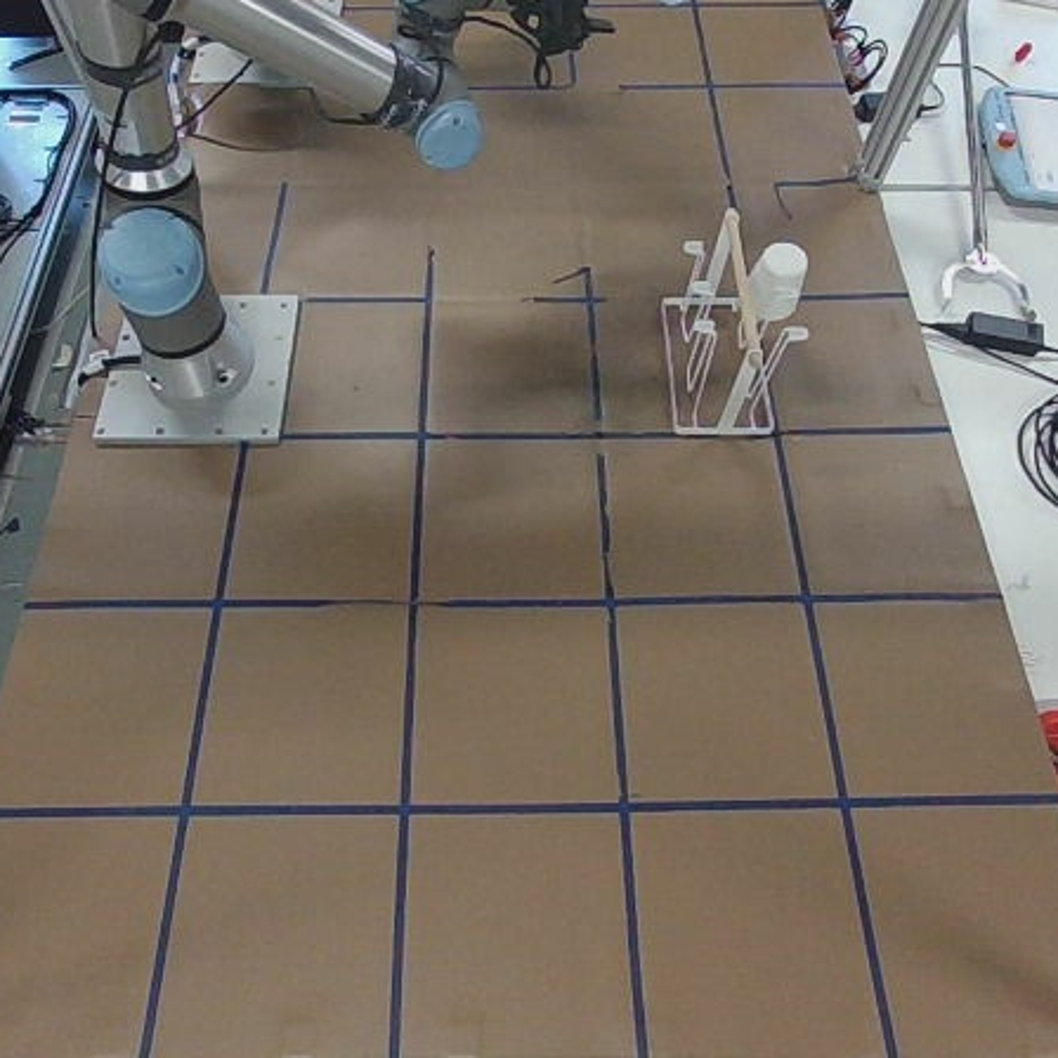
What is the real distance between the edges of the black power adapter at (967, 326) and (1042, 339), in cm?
11.0
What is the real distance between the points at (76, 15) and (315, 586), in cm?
67.0
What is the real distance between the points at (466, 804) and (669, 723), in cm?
24.4
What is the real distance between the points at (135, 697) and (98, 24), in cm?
73.1
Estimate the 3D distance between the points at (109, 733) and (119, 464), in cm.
36.0
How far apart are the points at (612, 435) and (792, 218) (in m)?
0.509
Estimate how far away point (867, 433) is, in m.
1.177
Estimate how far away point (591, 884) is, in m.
0.906
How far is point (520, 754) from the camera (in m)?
0.976
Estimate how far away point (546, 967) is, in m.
0.869
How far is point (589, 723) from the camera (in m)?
0.987
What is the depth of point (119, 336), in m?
1.254
